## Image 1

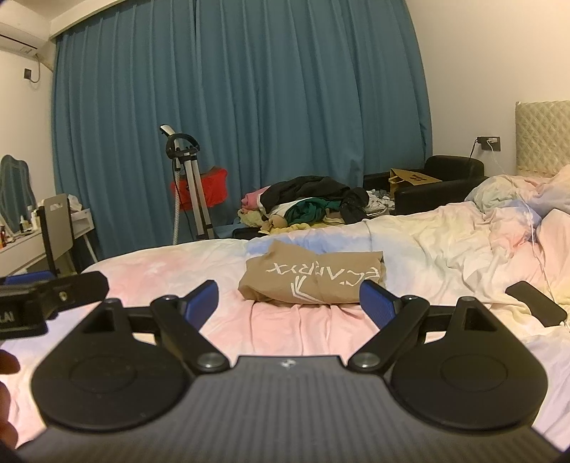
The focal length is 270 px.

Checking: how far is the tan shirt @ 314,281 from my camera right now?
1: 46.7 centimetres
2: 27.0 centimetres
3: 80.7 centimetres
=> 1: 46.7 centimetres
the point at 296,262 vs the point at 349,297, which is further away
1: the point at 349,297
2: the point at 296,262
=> 2: the point at 296,262
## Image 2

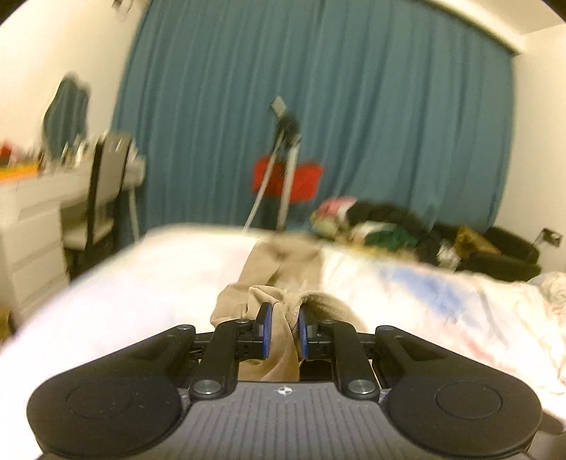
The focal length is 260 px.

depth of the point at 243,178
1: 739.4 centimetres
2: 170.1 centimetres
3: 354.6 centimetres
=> 2: 170.1 centimetres
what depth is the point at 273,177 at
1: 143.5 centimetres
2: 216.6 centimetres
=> 1: 143.5 centimetres
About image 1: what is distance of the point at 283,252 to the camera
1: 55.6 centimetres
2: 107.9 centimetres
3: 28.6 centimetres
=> 1: 55.6 centimetres
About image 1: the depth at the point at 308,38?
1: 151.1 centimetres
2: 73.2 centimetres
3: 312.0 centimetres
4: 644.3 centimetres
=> 1: 151.1 centimetres
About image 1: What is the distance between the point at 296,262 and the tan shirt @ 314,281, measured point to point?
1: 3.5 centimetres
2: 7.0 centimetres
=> 2: 7.0 centimetres
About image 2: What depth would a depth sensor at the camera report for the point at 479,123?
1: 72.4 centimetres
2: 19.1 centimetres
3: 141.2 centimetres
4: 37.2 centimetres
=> 3: 141.2 centimetres
